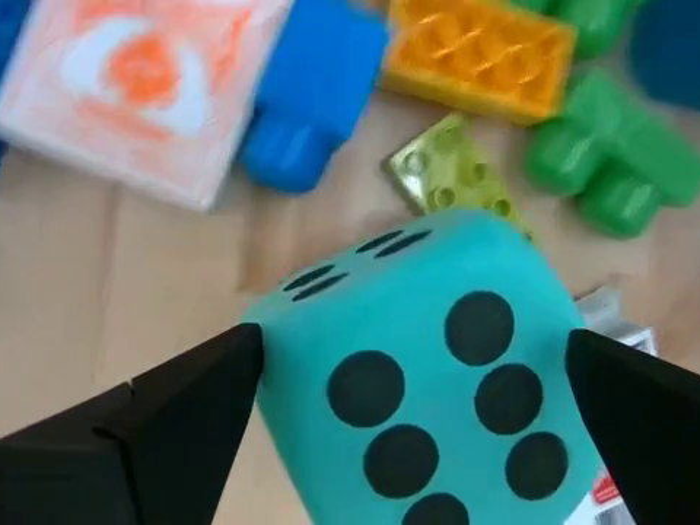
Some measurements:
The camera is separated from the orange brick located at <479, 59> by 0.162 m.
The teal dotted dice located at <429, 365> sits 0.101 m from the camera.
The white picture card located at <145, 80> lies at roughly 0.147 m from the camera.
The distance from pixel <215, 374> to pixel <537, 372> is 0.070 m.
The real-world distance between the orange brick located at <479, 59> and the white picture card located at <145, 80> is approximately 0.109 m.
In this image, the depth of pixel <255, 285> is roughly 0.175 m.
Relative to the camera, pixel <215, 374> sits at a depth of 0.083 m.
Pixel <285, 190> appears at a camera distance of 0.157 m.
